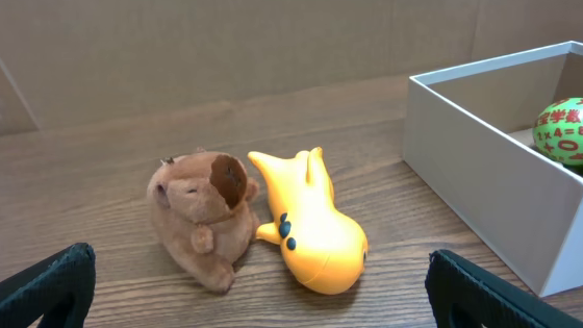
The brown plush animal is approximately 9.7 cm in width.
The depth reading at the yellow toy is 23.6 cm.
